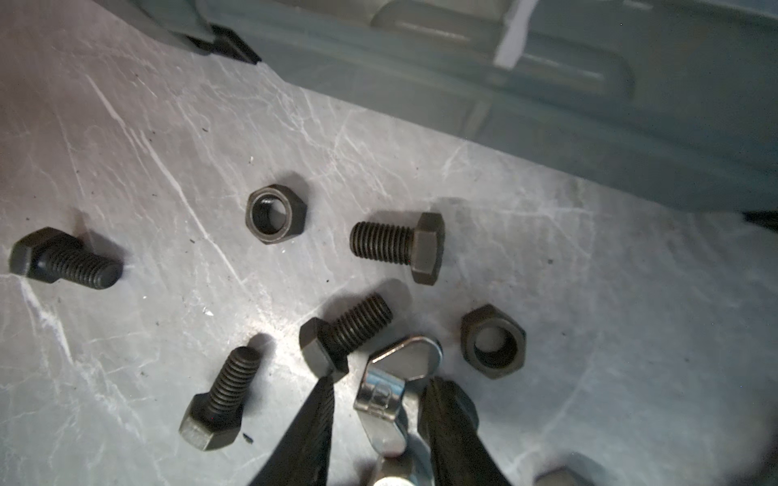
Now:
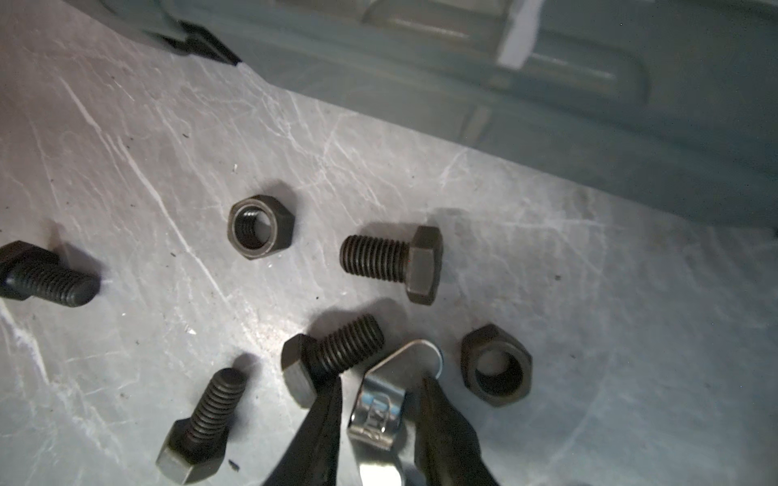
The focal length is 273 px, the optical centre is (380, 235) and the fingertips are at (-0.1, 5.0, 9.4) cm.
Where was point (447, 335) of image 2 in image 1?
[448, 315]
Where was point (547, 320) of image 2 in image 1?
[540, 301]
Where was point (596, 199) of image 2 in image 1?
[586, 188]
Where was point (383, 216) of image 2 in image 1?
[390, 204]
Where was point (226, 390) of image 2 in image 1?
[243, 365]
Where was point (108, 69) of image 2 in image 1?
[132, 68]
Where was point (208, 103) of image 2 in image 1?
[226, 100]
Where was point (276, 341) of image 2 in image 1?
[288, 321]
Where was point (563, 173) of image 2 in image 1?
[556, 165]
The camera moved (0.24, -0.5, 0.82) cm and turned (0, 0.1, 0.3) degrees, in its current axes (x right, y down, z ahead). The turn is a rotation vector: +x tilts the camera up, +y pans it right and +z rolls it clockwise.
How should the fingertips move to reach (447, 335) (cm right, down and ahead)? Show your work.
Match in image 1: (448, 315)
Lens distortion: small
Without the rotation = (448, 315) rotated by (0, -0.1, -0.3) degrees = (448, 315)
Parallax in y = 315 - 335 = -20 px
Pixels from centre = 315 - 235 = 80 px
Depth = (focal length * move down - pixels from centre * move ahead) / parallax = (273 * (-0.5) - 80 * 0.82) / (-20) = (-136.5 - 65.6) / (-20) = -202.1 / (-20) = 10.1 cm
Right of the camera ≈ 2.5 cm
Down from the camera ≈ 3.5 cm
Offset = (right, down, depth) - fingertips = (2.5, 3.5, 10.1) - (-0.1, 5.0, 9.4) = (2.6, -1.5, 0.7) cm
Would closing now pinch that exact spot? maybe
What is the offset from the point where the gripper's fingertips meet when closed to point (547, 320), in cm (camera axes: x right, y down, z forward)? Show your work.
Match in image 1: (540, 301)
Lens distortion: small
Without the rotation = (540, 301) rotated by (0, -0.1, -0.3) degrees = (540, 300)
Parallax in y = 300 - 320 = -20 px
Pixels from centre = 300 - 235 = 65 px
Depth = (focal length * move down - pixels from centre * move ahead) / parallax = (273 * (-0.5) - 65 * 0.82) / (-20) = (-136.5 - 53.3) / (-20) = -189.8 / (-20) = 9.5 cm
Right of the camera = (x - centre x) * depth / focal length = (547 - 380) * 9.5 / 273 = 5.8 cm
Down from the camera = (y - centre y) * depth / focal length = (320 - 235) * 9.5 / 273 = 3.0 cm
Offset = (right, down, depth) - fingertips = (5.8, 3.0, 9.5) - (-0.1, 5.0, 9.4) = (5.9, -2.0, 0.1) cm
Would closing now pinch that exact spot? no
